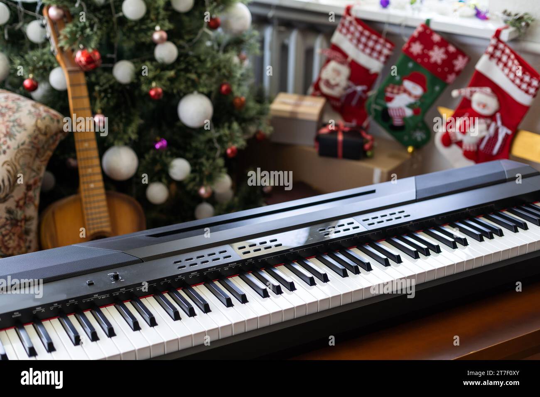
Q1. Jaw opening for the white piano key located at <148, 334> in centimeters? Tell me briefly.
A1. Roughly 3 cm.

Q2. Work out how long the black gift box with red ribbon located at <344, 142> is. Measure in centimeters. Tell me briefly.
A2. Estimated 19 cm.

